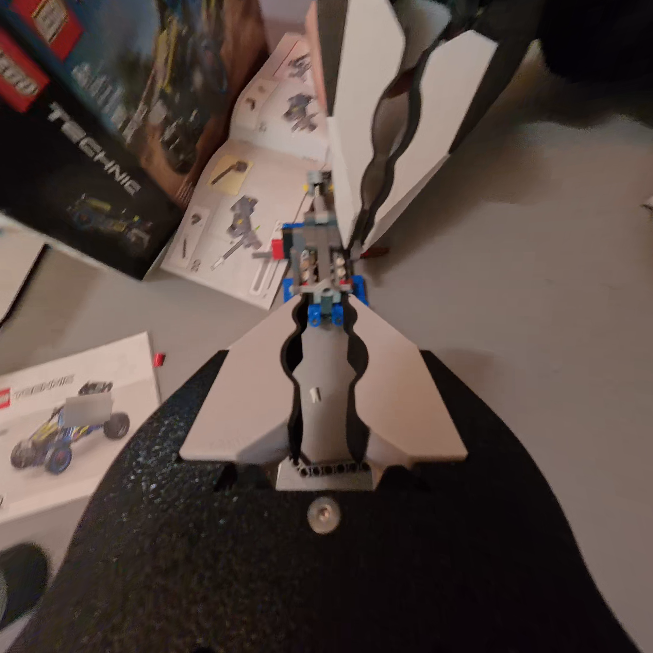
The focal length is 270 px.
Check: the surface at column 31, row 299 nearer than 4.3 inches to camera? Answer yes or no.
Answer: no
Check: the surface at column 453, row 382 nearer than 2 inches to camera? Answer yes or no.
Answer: no
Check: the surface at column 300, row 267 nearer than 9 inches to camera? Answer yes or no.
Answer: yes
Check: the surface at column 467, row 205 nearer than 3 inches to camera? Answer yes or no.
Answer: no
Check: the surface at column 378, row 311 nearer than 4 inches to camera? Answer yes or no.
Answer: no
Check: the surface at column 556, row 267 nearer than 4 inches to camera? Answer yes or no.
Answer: no
